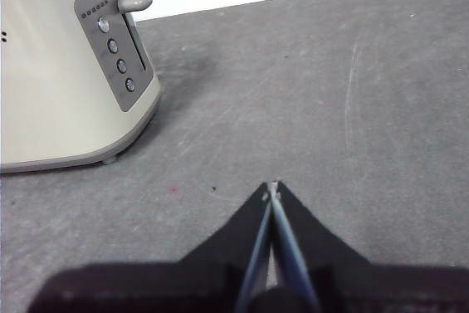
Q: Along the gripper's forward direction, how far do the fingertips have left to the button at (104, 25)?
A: ~24.5 centimetres
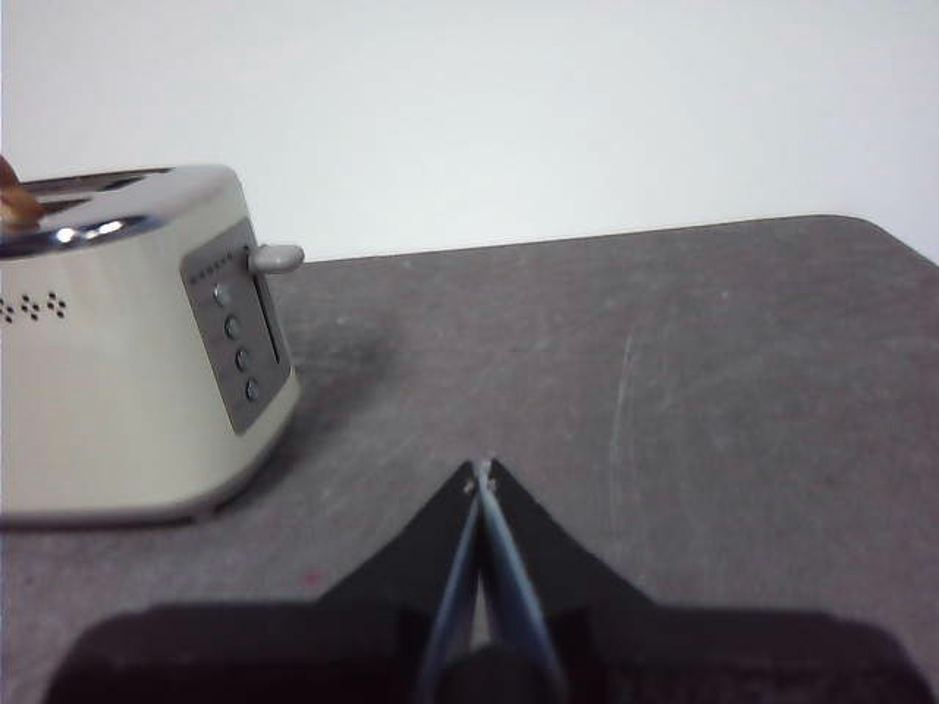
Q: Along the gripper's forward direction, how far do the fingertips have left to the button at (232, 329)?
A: ~25.1 centimetres
